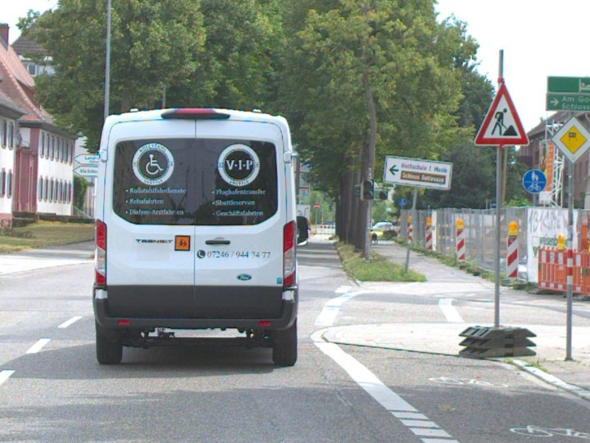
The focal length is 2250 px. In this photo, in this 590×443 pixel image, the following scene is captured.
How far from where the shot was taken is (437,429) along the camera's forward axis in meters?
16.5

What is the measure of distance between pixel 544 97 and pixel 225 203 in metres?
6.56

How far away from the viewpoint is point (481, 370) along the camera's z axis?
23319mm

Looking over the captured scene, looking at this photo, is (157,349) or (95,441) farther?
(157,349)

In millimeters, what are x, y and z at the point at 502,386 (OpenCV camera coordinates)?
(1968, 1550, 21477)

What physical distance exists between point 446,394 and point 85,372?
3.58 metres

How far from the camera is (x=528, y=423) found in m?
17.5

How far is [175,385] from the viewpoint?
19712 mm

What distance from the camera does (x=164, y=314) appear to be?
21.0m

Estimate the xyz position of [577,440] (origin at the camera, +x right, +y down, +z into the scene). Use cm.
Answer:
(205, 158, 1642)

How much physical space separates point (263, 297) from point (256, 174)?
1.14 metres

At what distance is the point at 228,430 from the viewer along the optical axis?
619 inches

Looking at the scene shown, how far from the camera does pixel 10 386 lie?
63.8 feet

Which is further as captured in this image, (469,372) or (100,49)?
(100,49)

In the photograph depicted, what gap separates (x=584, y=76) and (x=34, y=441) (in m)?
12.6

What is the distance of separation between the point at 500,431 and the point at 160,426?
2574 mm

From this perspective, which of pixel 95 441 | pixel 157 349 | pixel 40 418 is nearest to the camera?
pixel 95 441

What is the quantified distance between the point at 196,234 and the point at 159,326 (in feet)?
3.03

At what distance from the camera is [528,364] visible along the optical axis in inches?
1003

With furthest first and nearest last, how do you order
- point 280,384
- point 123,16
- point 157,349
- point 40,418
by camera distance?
1. point 123,16
2. point 157,349
3. point 280,384
4. point 40,418

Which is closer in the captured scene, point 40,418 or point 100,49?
point 40,418

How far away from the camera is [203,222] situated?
21.0 meters

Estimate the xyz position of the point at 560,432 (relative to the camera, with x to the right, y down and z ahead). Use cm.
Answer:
(200, 157, 1704)
